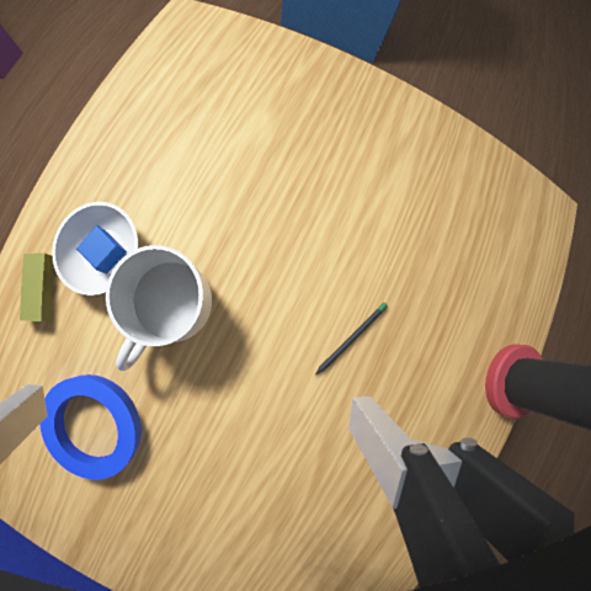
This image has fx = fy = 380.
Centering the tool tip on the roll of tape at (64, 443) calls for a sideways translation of 17.8 centimeters left.
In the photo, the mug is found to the left of the gripper.
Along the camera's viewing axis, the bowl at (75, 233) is 38.2 centimeters out.
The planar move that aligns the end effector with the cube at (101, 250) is 12.0 centimeters left and 4.4 centimeters up.
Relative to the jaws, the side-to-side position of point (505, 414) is 32.6 centimeters right.
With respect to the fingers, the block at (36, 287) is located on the left.
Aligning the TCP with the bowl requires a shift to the left.
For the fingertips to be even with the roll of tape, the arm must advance 22.6 centimeters.
